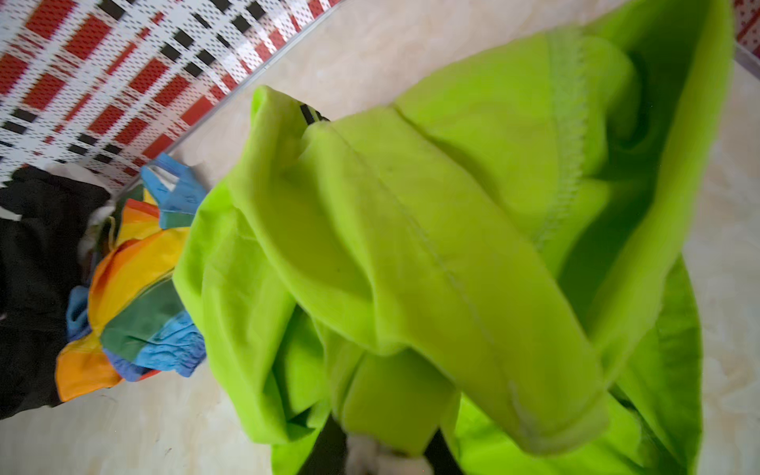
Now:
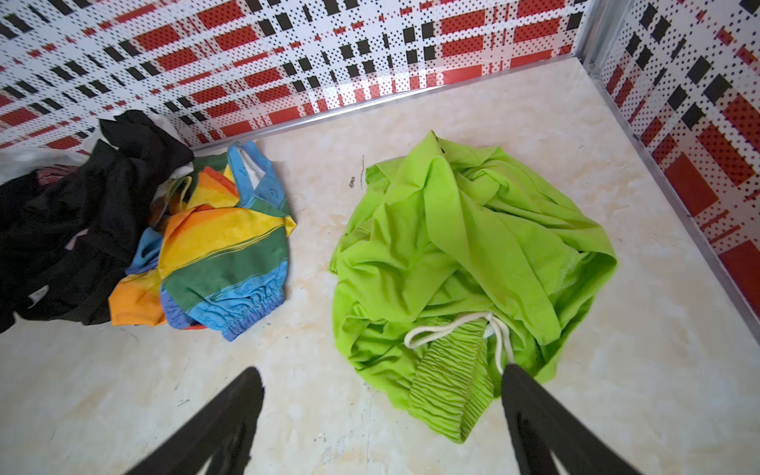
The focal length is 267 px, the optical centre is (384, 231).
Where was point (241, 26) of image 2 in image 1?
[83, 20]
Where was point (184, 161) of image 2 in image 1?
[98, 201]
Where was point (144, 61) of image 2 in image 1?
[13, 110]
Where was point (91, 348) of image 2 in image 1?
[81, 422]
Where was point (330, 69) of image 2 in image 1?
[215, 33]
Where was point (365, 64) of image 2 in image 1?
[250, 10]
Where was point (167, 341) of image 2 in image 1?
[140, 394]
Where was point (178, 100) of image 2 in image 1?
[79, 139]
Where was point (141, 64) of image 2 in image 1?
[12, 114]
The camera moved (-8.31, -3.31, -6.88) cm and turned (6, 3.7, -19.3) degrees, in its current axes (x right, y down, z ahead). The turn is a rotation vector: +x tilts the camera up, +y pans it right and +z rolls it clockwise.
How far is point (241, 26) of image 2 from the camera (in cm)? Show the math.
Same point in image 1: (83, 20)
Lens distortion: small, but non-square pixels can throw off triangulation
Depth by eye ≈ 41.8 cm
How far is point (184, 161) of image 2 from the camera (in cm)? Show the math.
Same point in image 1: (98, 201)
Lens distortion: small
Without the rotation = (98, 201) rotated by (-6, -3.7, 19.3) degrees = (90, 128)
Parallax in x = 90 - 184 = -94 px
Pixels from centre = 90 - 384 = -294 px
Depth = (focal length * move right - pixels from centre * move ahead) / parallax = (267 * (-8.31) - (-294) * (-6.88)) / (-94) = (-2218.77 - 2022.72) / (-94) = -4241.49 / (-94) = 45.1 cm
